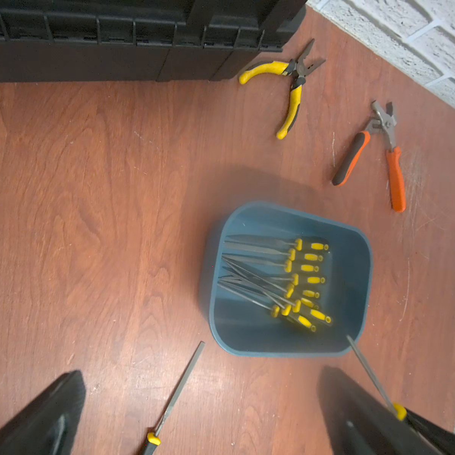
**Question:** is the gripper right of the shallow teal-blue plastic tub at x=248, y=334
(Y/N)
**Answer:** N

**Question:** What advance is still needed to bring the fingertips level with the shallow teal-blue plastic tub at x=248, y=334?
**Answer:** Around 177 millimeters to go.

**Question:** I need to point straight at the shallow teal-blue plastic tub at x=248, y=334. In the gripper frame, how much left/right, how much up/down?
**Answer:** Shift 58 millimeters right and 168 millimeters down.

